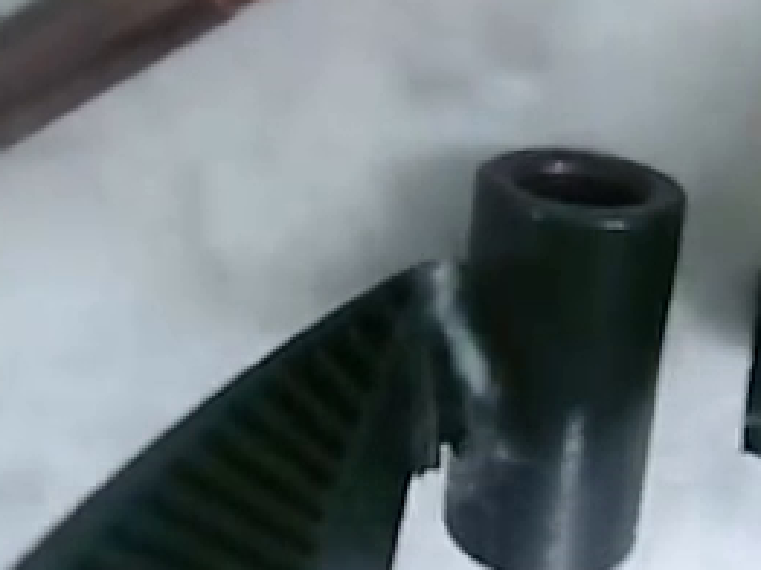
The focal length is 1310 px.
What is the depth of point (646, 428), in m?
0.13
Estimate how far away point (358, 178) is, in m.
0.13
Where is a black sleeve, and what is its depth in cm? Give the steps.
Location: (570, 359)
Opposite edges: (473, 352), (653, 380)
Span in the image = sqrt((653 - 473)^2 + (380 - 352)^2) = 182 px
Real span: about 1.7 cm
Distance from the camera = focal length * real span / span in the image = 1310 * 1.7 / 182 = 12.2 cm
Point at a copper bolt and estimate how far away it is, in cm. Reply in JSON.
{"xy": [111, 27], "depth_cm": 12.1}
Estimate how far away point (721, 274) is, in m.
0.14
